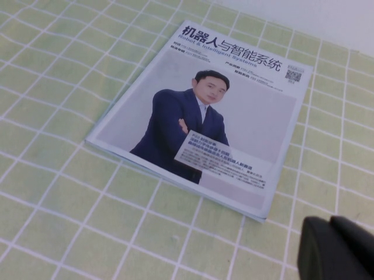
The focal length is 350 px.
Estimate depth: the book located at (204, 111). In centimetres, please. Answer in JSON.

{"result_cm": 44.7}

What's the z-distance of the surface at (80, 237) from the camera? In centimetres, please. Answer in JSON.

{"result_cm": 32.6}

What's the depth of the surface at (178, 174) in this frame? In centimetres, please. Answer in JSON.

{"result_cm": 38.3}

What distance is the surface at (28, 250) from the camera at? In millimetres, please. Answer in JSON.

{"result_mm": 312}

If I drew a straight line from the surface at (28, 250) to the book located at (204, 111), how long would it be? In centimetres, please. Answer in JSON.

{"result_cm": 25.0}

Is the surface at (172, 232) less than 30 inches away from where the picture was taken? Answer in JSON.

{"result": true}

